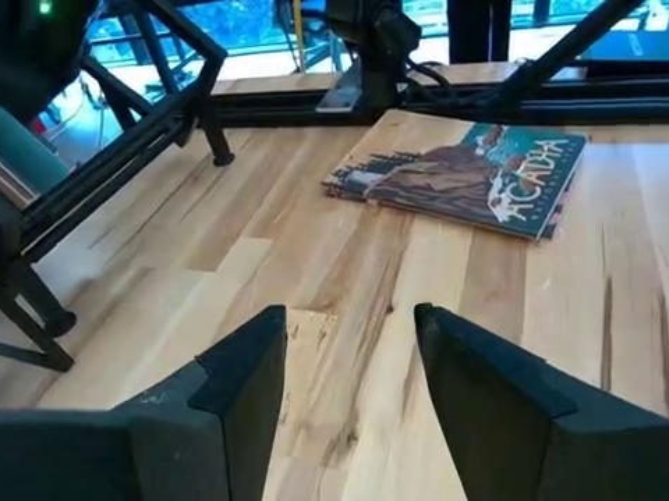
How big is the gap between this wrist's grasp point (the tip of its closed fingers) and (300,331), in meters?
0.243

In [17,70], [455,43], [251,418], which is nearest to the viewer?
[251,418]

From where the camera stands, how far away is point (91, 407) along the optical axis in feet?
1.068

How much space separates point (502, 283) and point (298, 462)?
19.9 centimetres

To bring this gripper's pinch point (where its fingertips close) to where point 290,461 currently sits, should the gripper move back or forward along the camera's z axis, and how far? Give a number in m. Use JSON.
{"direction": "forward", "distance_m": 0.163}

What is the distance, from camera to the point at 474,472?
0.082 metres

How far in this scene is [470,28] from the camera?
80.4 centimetres

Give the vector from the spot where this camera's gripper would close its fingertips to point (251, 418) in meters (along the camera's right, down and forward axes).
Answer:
(-0.018, 0.008, -0.034)

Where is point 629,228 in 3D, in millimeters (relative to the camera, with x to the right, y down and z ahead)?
(235, -17, 373)

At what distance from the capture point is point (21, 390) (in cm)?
34.8

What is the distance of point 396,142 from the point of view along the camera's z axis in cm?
51.5

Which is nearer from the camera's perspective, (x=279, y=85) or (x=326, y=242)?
(x=326, y=242)

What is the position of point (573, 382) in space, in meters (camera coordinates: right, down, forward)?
(0.036, 0.020, 0.070)

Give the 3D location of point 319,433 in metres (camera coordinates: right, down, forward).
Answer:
(-0.010, 0.116, 0.283)

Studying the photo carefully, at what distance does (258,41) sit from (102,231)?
257.4 cm

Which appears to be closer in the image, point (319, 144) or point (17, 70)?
point (17, 70)

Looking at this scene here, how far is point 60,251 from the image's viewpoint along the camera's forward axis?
487 millimetres

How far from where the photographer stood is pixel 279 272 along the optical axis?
0.401 metres

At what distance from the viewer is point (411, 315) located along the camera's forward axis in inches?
13.44

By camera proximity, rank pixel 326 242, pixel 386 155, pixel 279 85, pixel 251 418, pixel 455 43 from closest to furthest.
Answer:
pixel 251 418
pixel 326 242
pixel 386 155
pixel 279 85
pixel 455 43

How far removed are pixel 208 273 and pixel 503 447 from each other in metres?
0.374

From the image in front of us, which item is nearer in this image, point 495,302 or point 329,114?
point 495,302

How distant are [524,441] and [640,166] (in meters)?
0.458

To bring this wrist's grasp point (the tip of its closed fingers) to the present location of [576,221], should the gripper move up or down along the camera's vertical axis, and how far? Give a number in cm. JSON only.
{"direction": "up", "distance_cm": 4.4}

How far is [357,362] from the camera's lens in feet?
1.043

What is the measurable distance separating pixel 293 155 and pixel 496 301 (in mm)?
315

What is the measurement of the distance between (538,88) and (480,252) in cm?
25.8
